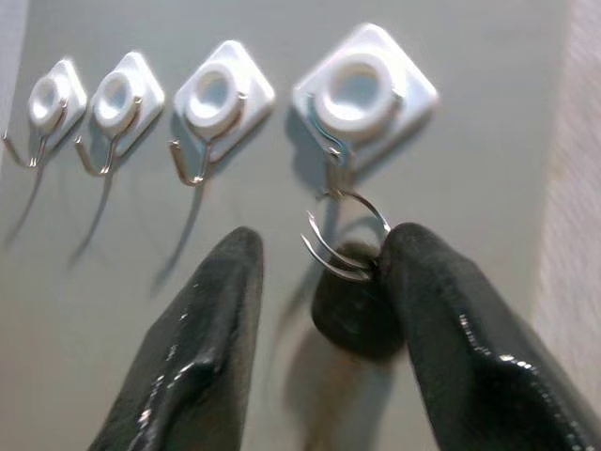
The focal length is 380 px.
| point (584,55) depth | 10.0 cm |
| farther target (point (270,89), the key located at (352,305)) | point (270,89) |
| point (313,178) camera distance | 13.3 cm |
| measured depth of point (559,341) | 9.7 cm |
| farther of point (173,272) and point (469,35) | point (173,272) |
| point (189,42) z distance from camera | 16.7 cm |
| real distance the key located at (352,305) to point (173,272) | 8.3 cm |
